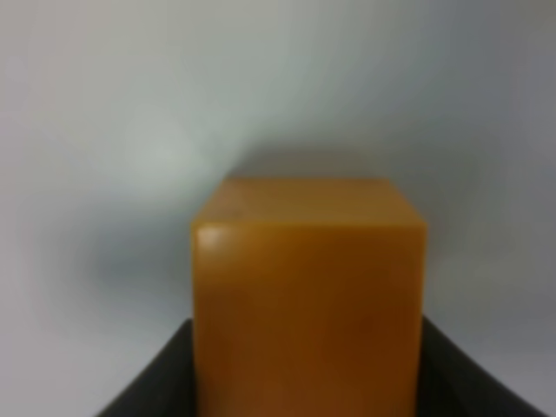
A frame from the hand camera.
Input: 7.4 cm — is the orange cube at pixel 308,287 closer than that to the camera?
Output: No.
